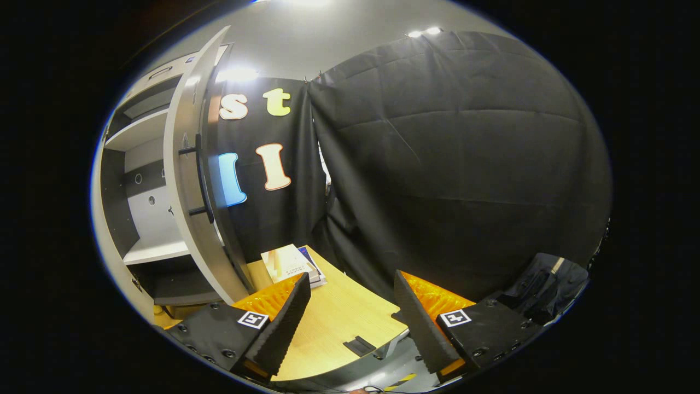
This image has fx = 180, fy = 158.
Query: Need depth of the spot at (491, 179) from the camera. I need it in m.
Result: approximately 0.432m
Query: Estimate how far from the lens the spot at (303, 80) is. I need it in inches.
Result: approximately 39.4in
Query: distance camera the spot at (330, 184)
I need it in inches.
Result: approximately 45.2in
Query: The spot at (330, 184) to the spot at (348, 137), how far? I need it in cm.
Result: approximately 41.0cm
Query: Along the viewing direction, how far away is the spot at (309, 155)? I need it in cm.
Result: approximately 107.7cm
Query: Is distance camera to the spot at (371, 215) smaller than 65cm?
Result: nope
